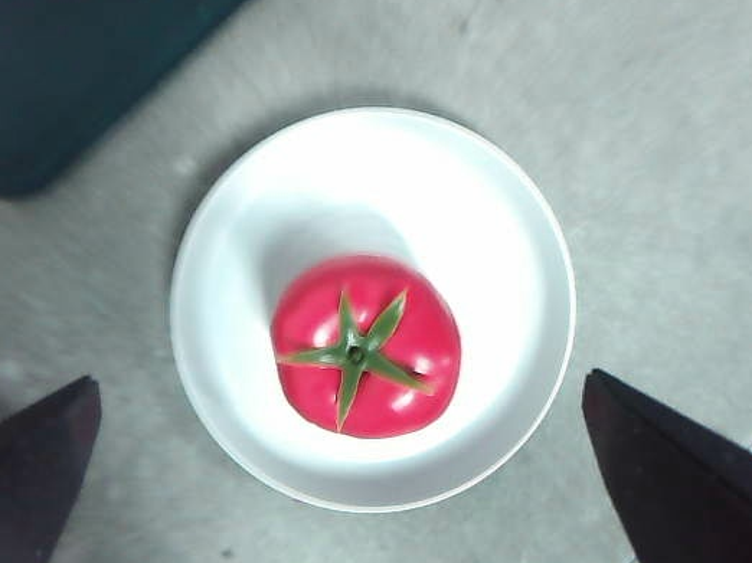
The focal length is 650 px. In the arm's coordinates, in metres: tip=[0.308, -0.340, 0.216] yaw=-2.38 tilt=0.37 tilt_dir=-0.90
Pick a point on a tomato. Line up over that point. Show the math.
Tomato: at (365, 334)
Going straight down, the gripper lands at: (336, 314)
Gap right in the picture ≈ 0.011 m
Gap up in the picture ≈ -0.008 m
Picture right, in the arm's axes = (cos(yaw), sin(yaw)) = (cos(-2.38), sin(-2.38)) = (-0.724, -0.690)
Picture up, in the arm's axes = (-sin(yaw), cos(yaw)) = (0.690, -0.724)
Move = gap right * picture right + gap up * picture up = 0.011 * (-0.724, -0.690) + (-0.008) * (0.690, -0.724) = (-0.013, -0.002) m
Target = tip + move = (0.308, -0.340) + (-0.013, -0.002) = (0.295, -0.342) m
Length of the move = sqrt((-0.013)^2 + (-0.002)^2) = 0.013 m
Lined up before the move (within 0.02 m)? 0.013 < 0.02, so yes
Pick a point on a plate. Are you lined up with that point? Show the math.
Plate: at (399, 183)
Going straight down, the gripper lands at: (336, 314)
Gap right in the picture ≈ 0.031 m
Gap up in the picture ≈ 0.055 m
Picture right, in the arm's axes = (cos(yaw), sin(yaw)) = (cos(-2.38), sin(-2.38)) = (-0.724, -0.690)
Picture up, in the arm's axes = (-sin(yaw), cos(yaw)) = (0.690, -0.724)
Move = gap right * picture right + gap up * picture up = 0.031 * (-0.724, -0.690) + 0.055 * (0.690, -0.724) = (0.016, -0.061) m
Target = tip + move = (0.308, -0.340) + (0.016, -0.061) = (0.324, -0.401) m
Length of the move = sqrt(0.016^2 + (-0.061)^2) = 0.063 m
Lined up (within 0.02 m)? 0.063 >= 0.02, so no
